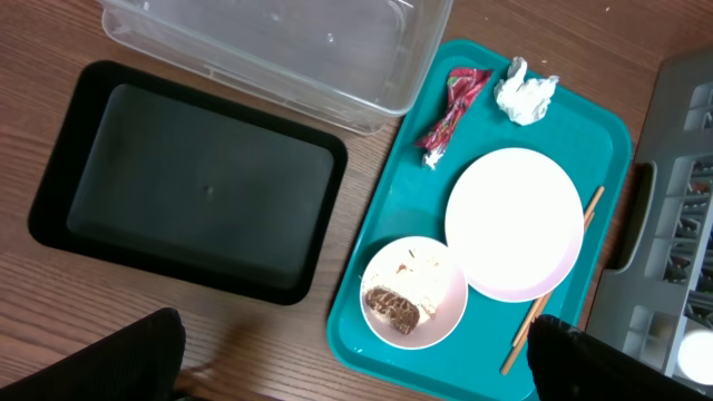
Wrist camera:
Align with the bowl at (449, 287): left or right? It's right for the bowl at (449, 287).
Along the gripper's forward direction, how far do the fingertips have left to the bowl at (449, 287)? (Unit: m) 0.254 metres in the pointing direction.
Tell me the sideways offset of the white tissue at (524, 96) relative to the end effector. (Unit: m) Something like 0.198 metres right.
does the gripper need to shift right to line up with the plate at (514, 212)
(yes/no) Yes.
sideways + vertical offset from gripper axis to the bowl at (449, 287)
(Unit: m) Move 0.104 metres right and 0.196 metres down.
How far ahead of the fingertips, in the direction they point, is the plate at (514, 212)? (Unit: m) About 0.332 metres.
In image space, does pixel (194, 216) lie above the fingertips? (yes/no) Yes.
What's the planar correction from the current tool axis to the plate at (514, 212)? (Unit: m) It's 0.197 metres right and 0.140 metres down.
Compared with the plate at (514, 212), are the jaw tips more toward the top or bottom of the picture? The jaw tips are closer to the bottom edge than the plate at (514, 212).
